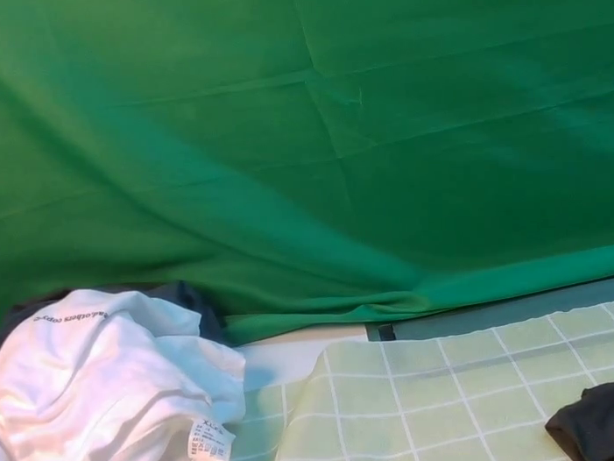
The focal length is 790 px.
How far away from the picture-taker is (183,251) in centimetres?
67.0

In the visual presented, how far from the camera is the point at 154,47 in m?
0.608

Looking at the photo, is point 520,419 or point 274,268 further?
point 274,268

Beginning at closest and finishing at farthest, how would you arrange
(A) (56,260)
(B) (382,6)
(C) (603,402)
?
(C) (603,402)
(B) (382,6)
(A) (56,260)

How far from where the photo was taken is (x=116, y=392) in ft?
1.676

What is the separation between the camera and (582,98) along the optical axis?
63.3cm

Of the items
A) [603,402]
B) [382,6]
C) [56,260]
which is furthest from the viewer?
[56,260]

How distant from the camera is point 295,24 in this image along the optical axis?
0.603 metres

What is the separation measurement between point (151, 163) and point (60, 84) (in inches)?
3.35

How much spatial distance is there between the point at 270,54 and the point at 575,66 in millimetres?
243

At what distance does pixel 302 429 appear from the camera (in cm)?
54.4

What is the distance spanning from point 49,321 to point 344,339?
8.37 inches

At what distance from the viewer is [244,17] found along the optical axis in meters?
0.600

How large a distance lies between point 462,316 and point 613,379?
145 mm

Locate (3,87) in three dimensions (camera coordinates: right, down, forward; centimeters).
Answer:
(-22.0, -10.4, 61.5)

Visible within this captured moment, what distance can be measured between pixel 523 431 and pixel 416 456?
75mm

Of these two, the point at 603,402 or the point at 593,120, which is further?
the point at 593,120

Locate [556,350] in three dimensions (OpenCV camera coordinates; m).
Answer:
(0.193, 0.093, 0.595)

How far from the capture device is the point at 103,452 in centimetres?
48.6

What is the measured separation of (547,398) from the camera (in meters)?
0.548

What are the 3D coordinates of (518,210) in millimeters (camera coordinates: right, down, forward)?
(183, -17, 669)

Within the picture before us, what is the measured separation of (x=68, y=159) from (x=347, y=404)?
0.931 ft

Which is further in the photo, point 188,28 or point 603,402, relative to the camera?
point 188,28
